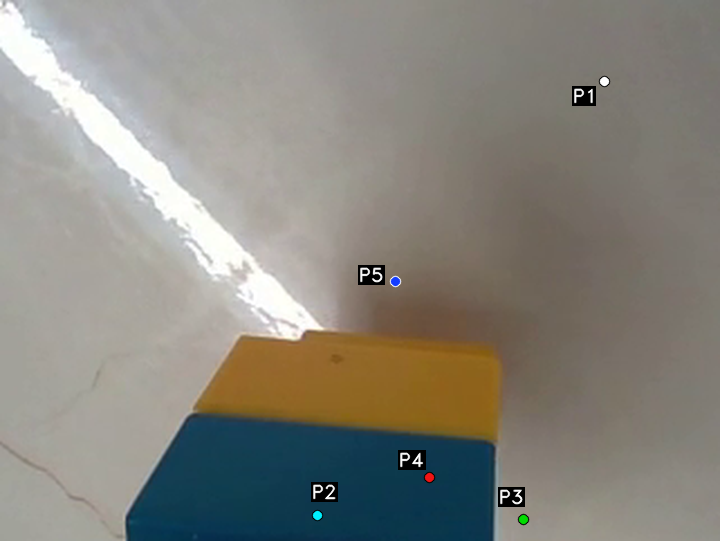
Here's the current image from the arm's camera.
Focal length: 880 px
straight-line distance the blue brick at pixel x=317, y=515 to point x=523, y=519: 11.2 centimetres.
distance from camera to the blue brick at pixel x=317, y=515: 7.3 centimetres.
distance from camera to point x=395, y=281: 16.1 centimetres.
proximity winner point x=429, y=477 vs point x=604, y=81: Point x=429, y=477.
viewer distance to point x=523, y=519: 17.4 centimetres.
